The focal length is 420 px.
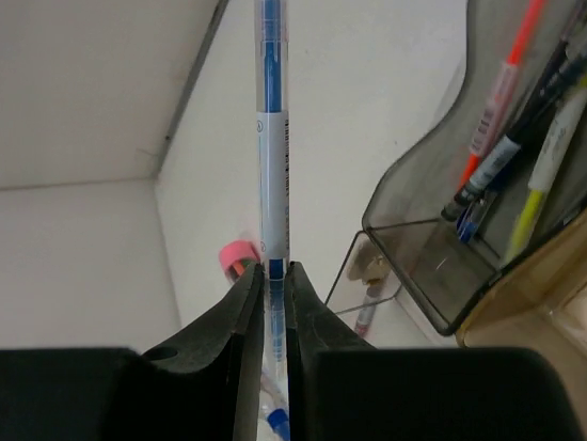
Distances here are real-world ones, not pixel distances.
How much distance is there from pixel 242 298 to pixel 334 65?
28.0 cm

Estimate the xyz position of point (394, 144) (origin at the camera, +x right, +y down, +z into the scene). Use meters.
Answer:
(0.070, -0.053, 0.294)

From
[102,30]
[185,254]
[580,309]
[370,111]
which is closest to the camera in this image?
[580,309]

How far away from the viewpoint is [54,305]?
0.797 m

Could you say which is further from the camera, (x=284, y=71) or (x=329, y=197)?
(x=329, y=197)

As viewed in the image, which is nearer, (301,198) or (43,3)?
(301,198)

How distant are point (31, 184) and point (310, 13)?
0.729m

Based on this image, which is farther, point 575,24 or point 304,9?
point 304,9

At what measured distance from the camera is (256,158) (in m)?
0.483

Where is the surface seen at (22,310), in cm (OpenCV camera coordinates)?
(-50.0, 16.6, 77.2)

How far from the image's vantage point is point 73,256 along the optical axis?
840 mm

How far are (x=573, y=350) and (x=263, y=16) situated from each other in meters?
0.204

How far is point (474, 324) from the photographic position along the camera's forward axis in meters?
0.182

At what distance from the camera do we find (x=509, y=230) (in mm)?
224

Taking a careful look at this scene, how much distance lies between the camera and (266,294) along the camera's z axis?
0.361 feet

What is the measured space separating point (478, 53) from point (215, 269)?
536 millimetres

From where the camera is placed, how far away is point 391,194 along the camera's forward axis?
0.226m

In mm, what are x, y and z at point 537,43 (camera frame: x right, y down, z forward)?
(106, -77, 180)

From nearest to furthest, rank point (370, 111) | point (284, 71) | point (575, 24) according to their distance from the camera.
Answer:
point (284, 71) < point (575, 24) < point (370, 111)

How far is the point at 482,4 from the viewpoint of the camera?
16.7 centimetres

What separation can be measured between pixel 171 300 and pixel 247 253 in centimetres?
46.8

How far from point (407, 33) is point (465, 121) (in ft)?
0.323

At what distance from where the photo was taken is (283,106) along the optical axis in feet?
0.428
